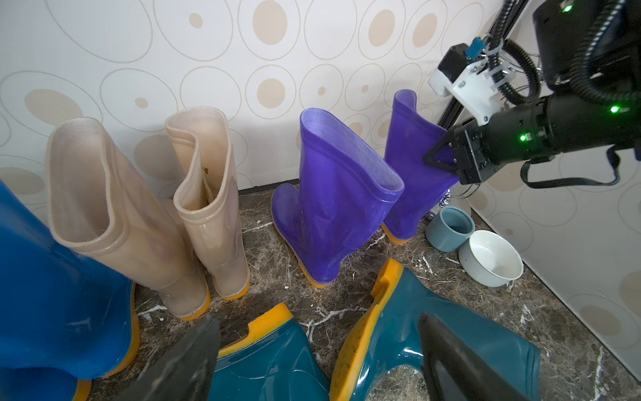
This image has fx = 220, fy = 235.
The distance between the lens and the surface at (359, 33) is 437 millimeters.
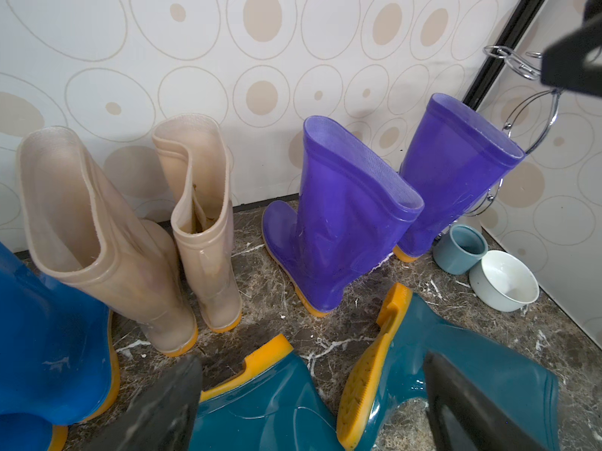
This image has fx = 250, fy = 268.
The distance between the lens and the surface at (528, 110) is 538 millimeters.
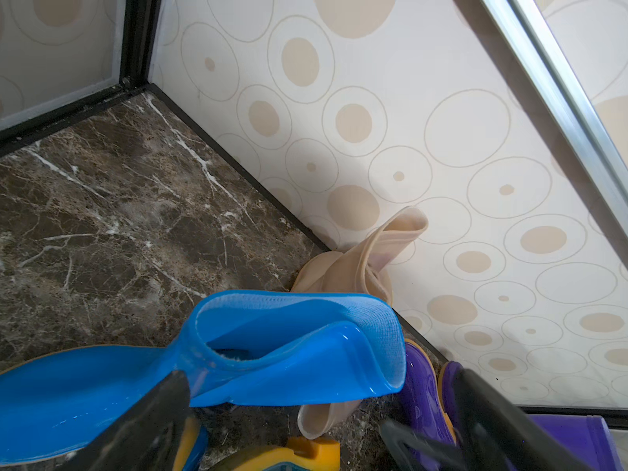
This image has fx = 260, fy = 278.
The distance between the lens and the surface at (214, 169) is 473 millimeters.
